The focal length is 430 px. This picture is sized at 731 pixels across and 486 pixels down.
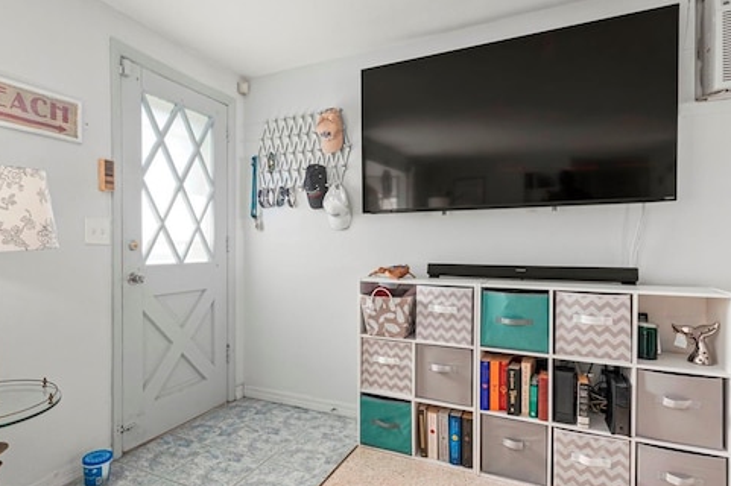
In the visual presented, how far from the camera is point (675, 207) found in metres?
2.16

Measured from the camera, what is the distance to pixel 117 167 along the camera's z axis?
2136 millimetres

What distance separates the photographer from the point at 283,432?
2521 mm

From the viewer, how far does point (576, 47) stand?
2103 millimetres

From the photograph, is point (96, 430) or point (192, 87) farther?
point (192, 87)

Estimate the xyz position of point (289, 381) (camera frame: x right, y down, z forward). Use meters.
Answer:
(-0.54, 0.98, 2.96)

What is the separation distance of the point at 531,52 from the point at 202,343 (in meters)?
2.54

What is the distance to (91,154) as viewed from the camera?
2.01m

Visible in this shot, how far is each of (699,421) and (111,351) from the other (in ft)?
8.73

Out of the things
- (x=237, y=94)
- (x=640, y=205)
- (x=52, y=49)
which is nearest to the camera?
(x=52, y=49)

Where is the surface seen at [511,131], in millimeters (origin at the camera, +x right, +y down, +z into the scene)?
(724, -561, 2227)

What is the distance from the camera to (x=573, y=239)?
90.6 inches

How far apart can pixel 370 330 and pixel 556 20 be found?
1912 mm

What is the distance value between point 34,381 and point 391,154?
205 cm

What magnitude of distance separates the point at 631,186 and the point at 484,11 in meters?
1.17

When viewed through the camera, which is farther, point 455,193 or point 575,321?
point 455,193

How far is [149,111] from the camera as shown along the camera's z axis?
2353 mm

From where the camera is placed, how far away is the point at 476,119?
2.29m

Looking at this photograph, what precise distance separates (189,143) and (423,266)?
5.41 feet

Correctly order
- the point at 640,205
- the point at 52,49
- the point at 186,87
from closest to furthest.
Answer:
the point at 52,49
the point at 640,205
the point at 186,87

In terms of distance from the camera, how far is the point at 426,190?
2416 millimetres

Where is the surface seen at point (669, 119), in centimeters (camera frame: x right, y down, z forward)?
(132, -54, 199)
